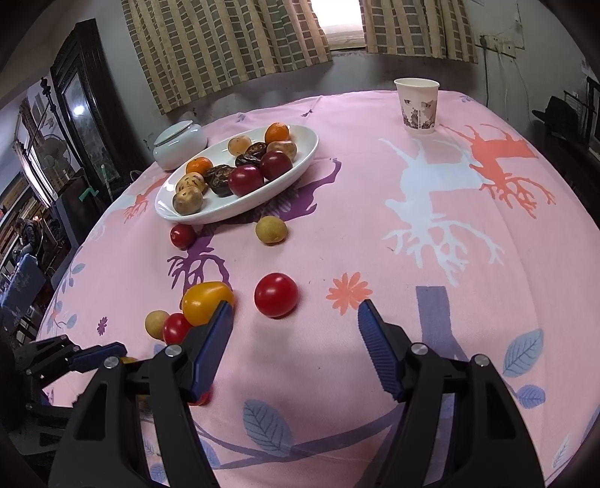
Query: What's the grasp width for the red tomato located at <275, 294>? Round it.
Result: I'd estimate 3 centimetres.
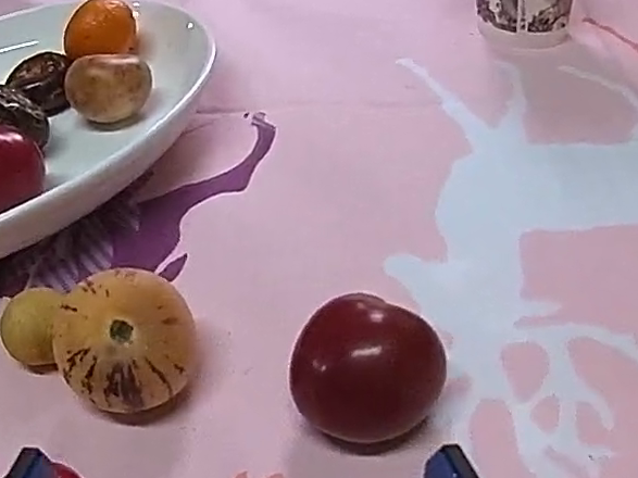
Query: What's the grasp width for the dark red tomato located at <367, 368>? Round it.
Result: I'd estimate 4 centimetres.
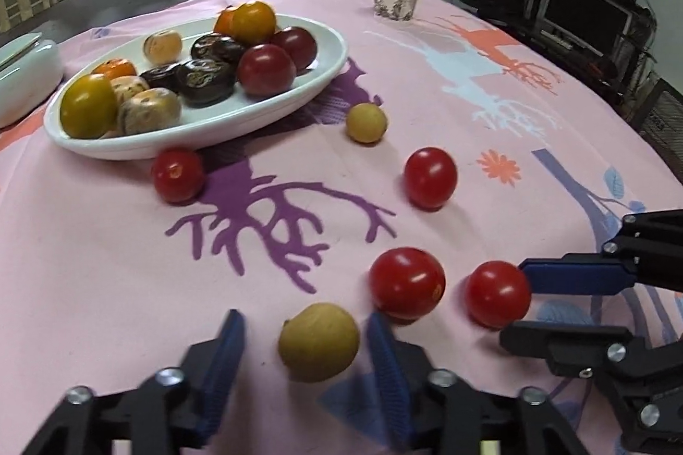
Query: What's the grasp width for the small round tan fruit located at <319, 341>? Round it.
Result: I'd estimate 3 centimetres.
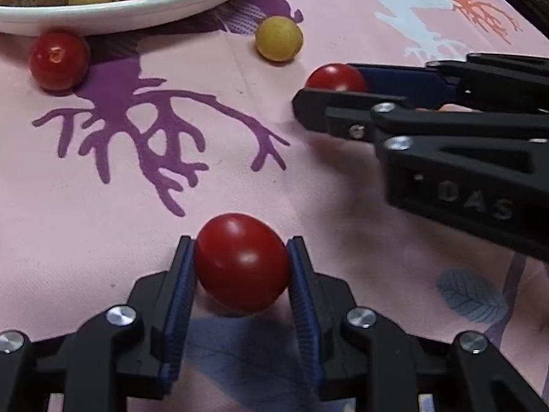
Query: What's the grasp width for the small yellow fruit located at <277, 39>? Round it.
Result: I'd estimate 3 centimetres.
